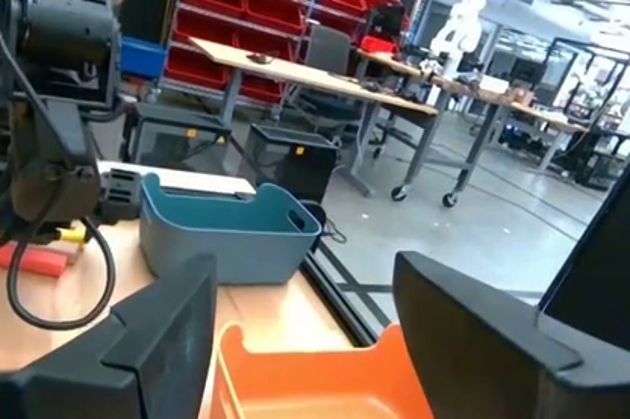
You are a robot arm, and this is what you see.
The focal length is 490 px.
Input: How far is the orange bin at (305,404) in front of your fingers, counting only the gripper's forward direction in centimeters?
Output: 22.9 centimetres
